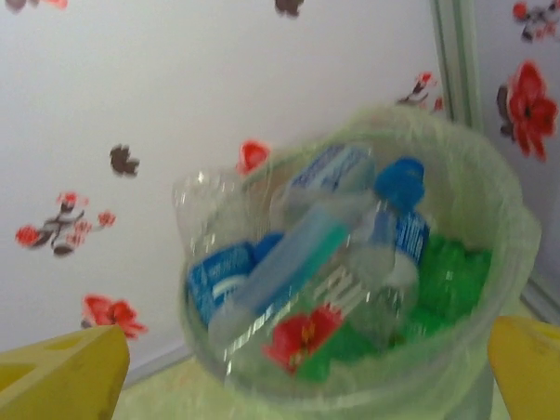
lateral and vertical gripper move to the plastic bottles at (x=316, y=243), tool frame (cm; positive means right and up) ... (0.9, -5.2)
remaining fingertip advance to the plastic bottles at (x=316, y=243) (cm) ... 12.9
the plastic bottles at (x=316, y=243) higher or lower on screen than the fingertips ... higher
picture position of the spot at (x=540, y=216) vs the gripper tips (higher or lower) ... higher
